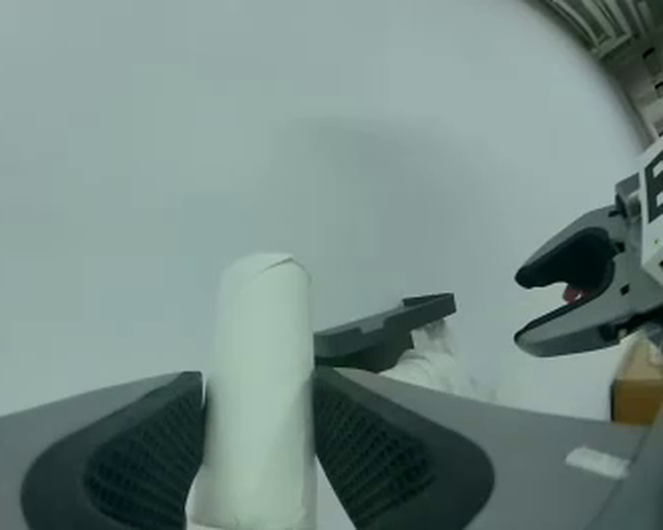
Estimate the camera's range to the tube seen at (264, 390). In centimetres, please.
11.3
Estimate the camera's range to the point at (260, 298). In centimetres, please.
12.6
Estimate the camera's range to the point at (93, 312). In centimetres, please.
24.8
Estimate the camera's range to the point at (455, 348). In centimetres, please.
45.6
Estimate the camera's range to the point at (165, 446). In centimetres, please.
8.2
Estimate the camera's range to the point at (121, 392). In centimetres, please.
8.2
